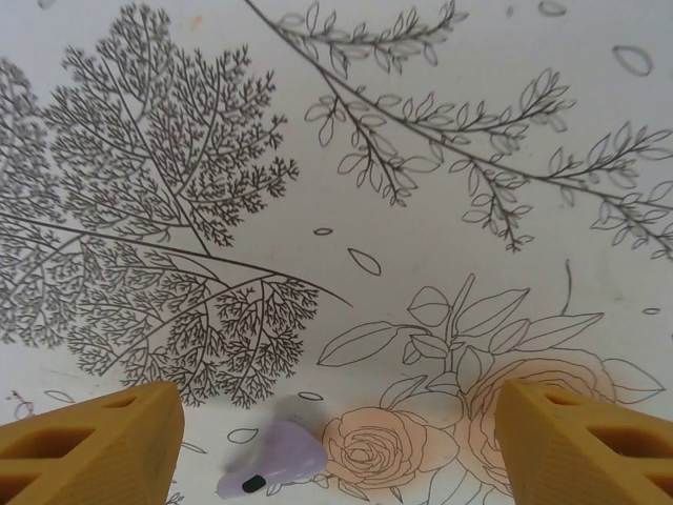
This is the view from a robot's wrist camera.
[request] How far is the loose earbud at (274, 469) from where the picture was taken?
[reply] 9.7 centimeters
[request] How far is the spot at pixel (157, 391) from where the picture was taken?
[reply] 8.4 centimeters
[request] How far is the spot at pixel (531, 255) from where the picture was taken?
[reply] 8.8 centimeters
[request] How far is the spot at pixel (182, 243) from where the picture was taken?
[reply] 9.3 centimeters
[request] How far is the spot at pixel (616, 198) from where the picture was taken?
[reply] 8.3 centimeters
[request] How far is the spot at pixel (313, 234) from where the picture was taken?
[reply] 9.0 centimeters
